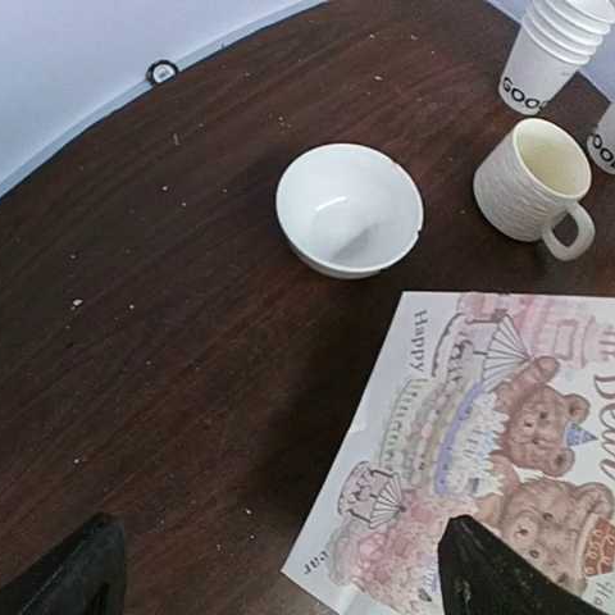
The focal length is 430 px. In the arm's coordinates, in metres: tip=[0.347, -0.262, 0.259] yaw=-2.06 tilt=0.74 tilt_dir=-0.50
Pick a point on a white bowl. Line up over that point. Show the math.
White bowl: pixel (349, 205)
Going straight down, the gripper lands at: (280, 482)
Error right in the image ≈ 0.059 m
Error up in the image ≈ 0.235 m
Image right, in the arm's axes = (cos(yaw), sin(yaw)) = (cos(-2.06), sin(-2.06)) = (-0.470, -0.883)
Image up, in the arm's axes = (-sin(yaw), cos(yaw)) = (0.883, -0.470)
Move = error right * image right + error up * image up = 0.059 * (-0.470, -0.883) + 0.235 * (0.883, -0.470) = (0.180, -0.163) m
Goal = tip + move = (0.347, -0.262) + (0.180, -0.163) = (0.527, -0.425) m
Length of the move = sqrt(0.180^2 + (-0.163)^2) = 0.243 m
Lined up before moving (within 0.02 m)? 0.243 >= 0.02, so no
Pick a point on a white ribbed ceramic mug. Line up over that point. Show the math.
White ribbed ceramic mug: pixel (533, 178)
Going straight down, the gripper lands at: (280, 482)
Error right in the image ≈ 0.216 m
Error up in the image ≈ 0.236 m
Image right, in the arm's axes = (cos(yaw), sin(yaw)) = (cos(-2.06), sin(-2.06)) = (-0.470, -0.883)
Image up, in the arm's axes = (-sin(yaw), cos(yaw)) = (0.883, -0.470)
Move = error right * image right + error up * image up = 0.216 * (-0.470, -0.883) + 0.236 * (0.883, -0.470) = (0.107, -0.302) m
Goal = tip + move = (0.347, -0.262) + (0.107, -0.302) = (0.454, -0.564) m
Length of the move = sqrt(0.107^2 + (-0.302)^2) = 0.320 m
Lined up before moving (within 0.02 m)? 0.320 >= 0.02, so no
